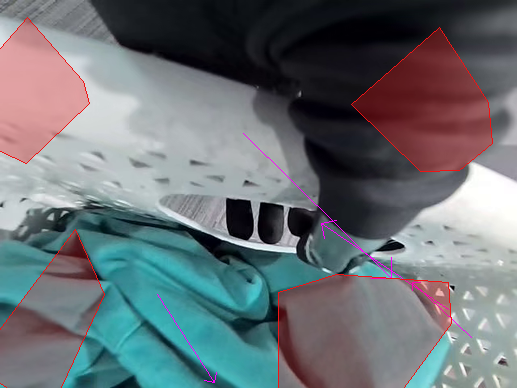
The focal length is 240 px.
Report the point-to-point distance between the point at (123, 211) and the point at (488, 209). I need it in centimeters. About 15.9cm.
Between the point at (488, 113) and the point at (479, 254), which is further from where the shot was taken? I think the point at (479, 254).
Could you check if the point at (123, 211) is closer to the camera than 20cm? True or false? True.
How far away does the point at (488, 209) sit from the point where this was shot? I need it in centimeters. 7.8cm.
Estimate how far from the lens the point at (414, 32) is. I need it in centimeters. Estimated at 3.5cm.
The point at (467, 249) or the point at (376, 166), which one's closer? The point at (376, 166) is nearer.
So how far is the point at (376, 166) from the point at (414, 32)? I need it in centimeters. It comes to 2.4cm.
